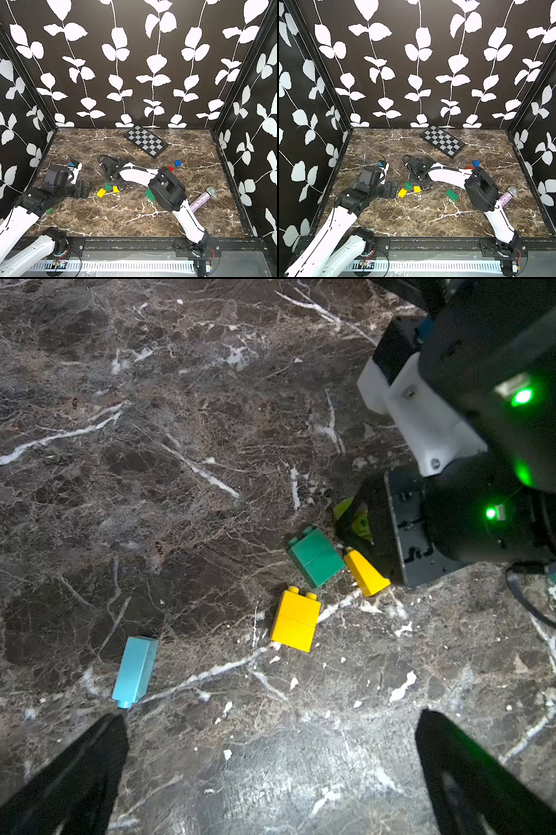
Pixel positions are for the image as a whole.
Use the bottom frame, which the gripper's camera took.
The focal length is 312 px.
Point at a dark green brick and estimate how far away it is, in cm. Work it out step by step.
Pixel: (312, 553)
Opposite edges: (297, 569), (332, 545)
Apparent size = √((332 - 297)² + (569 - 545)²) = 42 px
Real size ≈ 3.6 cm
Distance = focal length · real size / apparent size = 312 · 3.6 / 42 = 26.7 cm
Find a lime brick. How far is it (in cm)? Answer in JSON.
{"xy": [356, 519], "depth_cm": 25.1}
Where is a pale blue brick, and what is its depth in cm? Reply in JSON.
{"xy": [135, 671], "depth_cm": 21.3}
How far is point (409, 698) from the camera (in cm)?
26.1
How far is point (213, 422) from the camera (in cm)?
29.9
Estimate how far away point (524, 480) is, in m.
0.11
